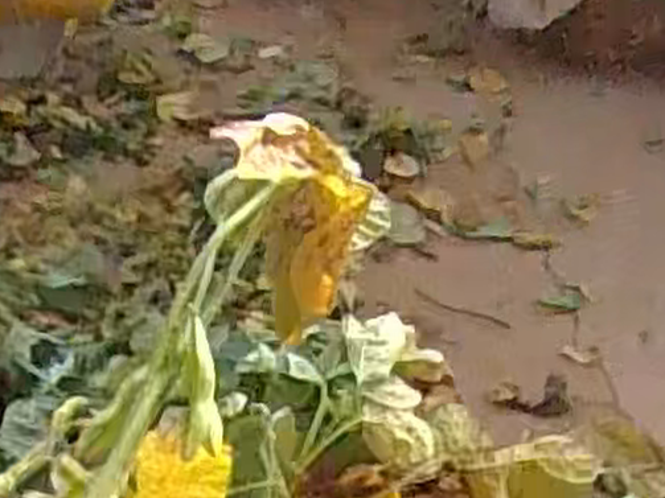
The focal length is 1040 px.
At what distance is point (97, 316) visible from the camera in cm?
113.9

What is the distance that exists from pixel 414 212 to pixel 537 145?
0.225 m

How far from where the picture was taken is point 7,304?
109.0 centimetres

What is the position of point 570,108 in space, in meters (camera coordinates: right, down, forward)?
(0.371, -0.218, 1.594)

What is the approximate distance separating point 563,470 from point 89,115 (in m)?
1.079

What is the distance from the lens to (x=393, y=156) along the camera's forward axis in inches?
58.13

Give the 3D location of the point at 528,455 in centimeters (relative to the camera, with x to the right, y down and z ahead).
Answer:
(14.8, 15.5, 78.9)

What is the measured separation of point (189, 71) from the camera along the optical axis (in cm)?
180.4

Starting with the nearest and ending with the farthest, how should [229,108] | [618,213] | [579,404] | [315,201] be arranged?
[315,201], [579,404], [618,213], [229,108]

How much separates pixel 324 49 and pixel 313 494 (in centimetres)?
139.6

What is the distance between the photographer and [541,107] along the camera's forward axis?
1593 mm

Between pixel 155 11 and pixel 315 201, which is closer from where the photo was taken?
pixel 315 201

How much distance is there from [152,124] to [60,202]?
0.273 meters

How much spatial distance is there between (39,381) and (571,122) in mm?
921

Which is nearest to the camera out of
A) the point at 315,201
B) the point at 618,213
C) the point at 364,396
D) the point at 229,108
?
the point at 315,201

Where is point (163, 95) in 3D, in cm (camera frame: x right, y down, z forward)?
(-26.8, -24.5, 166.4)

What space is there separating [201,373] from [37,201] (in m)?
1.042

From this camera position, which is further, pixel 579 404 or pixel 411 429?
pixel 579 404

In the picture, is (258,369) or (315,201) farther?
(258,369)

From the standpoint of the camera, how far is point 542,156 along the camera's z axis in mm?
1439

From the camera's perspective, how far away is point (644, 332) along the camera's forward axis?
114.9 centimetres

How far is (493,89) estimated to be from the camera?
1.653 meters

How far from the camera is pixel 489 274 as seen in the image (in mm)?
1260
